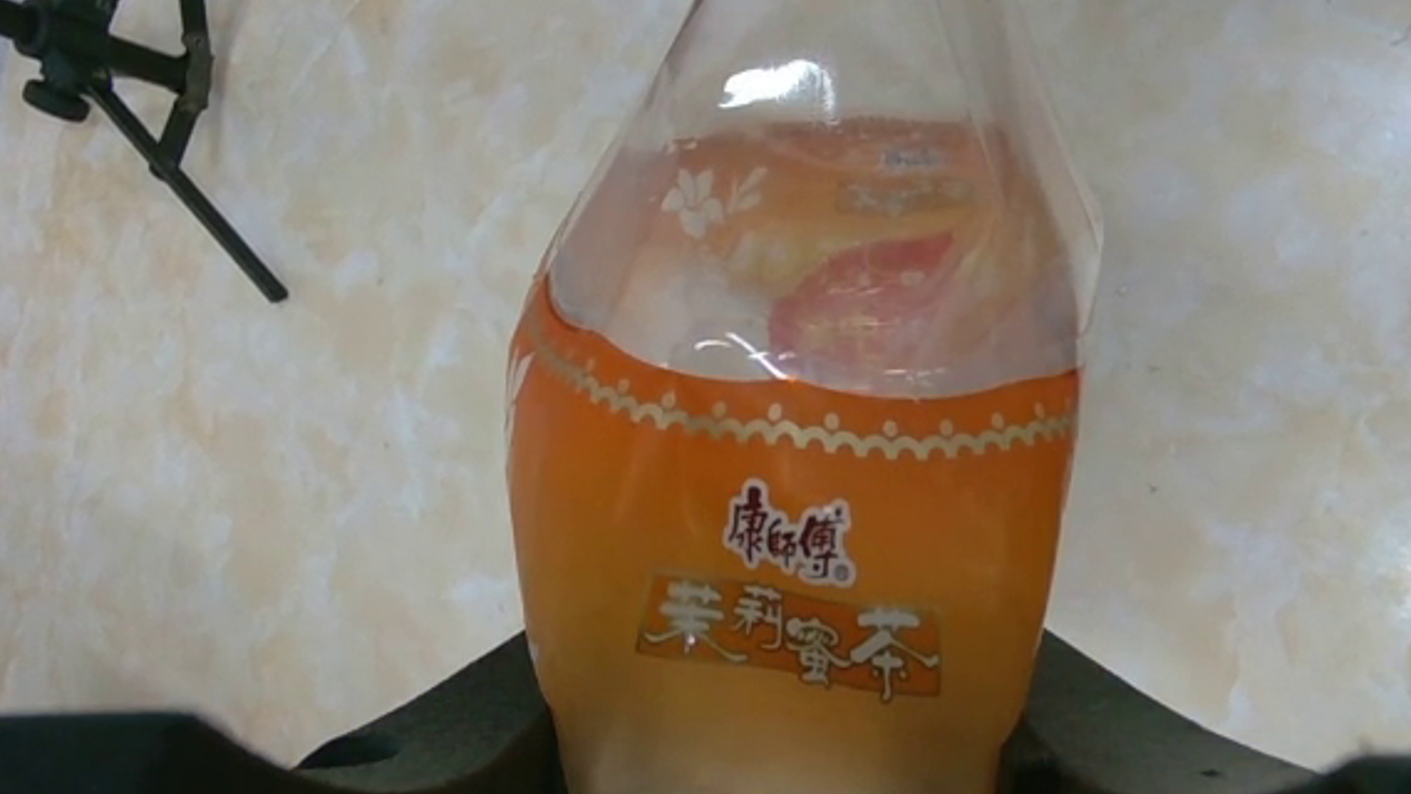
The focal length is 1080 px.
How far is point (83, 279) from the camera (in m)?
0.500
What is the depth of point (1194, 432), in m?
0.273
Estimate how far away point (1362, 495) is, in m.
0.255
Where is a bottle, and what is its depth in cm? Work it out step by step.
Pixel: (809, 311)
Endpoints: (509, 408), (1077, 408)
Size in the image = 1077 - 509 = 568 px
Actual size ≈ 4.7 cm
Distance from the camera = focal length · actual size / size in the image = 1080 · 4.7 / 568 = 8.9 cm
